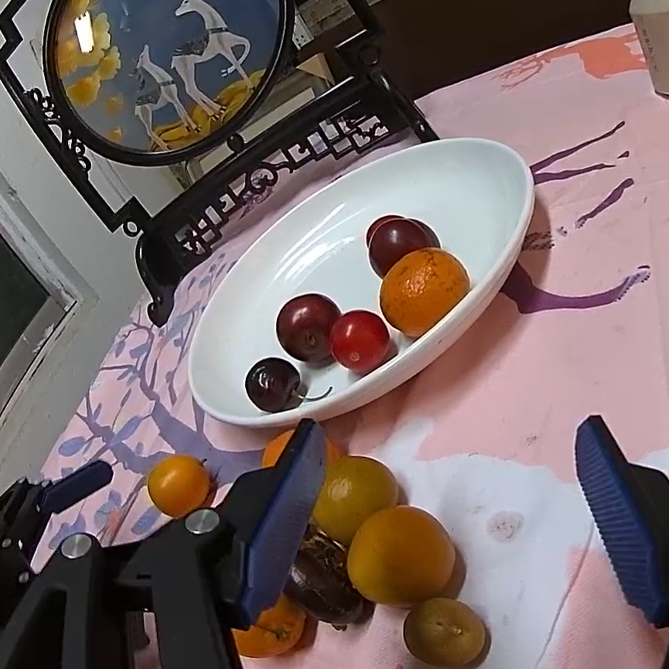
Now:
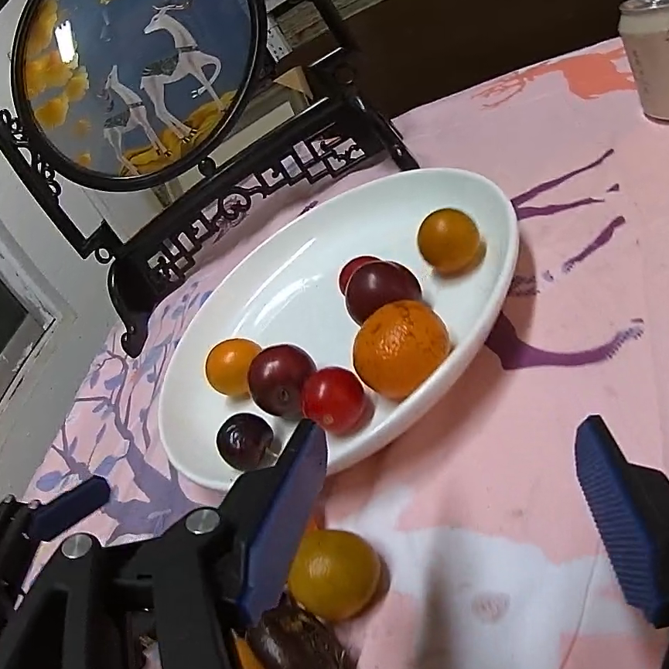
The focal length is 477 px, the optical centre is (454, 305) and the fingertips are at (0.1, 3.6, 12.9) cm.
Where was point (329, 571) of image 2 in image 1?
[349, 494]
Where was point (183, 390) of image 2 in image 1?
[212, 344]
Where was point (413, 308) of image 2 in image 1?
[436, 252]
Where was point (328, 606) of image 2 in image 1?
[346, 530]
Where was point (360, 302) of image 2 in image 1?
[383, 255]
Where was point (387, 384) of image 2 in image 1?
[411, 322]
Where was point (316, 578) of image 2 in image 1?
[337, 501]
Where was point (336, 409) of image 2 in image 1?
[363, 347]
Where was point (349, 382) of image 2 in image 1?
[375, 323]
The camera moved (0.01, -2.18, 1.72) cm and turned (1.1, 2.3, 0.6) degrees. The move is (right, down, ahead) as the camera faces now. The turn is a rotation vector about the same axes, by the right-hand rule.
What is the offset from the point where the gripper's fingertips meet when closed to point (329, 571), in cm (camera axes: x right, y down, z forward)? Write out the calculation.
Same point in image 1: (349, 494)
Lens distortion: too large to triangulate
Estimated depth ≈ 14.6 cm
Right of the camera ≈ -4.4 cm
Down from the camera ≈ 9.4 cm
From the fingertips = (right, down, depth) − fingertips = (-4.4, 9.4, 14.6) − (0.1, 3.6, 12.9) = (-4.5, 5.8, 1.7) cm
Would closing now pinch that exact spot? no
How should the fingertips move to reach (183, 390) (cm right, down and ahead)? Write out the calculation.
Same point in image 1: (212, 344)
Lens distortion: too large to triangulate
Estimated depth ≈ 28.5 cm
Right of the camera ≈ -18.5 cm
Down from the camera ≈ 5.9 cm
From the fingertips = (right, down, depth) − fingertips = (-18.5, 5.9, 28.5) − (0.1, 3.6, 12.9) = (-18.6, 2.3, 15.6) cm
Would closing now pinch that exact spot? no
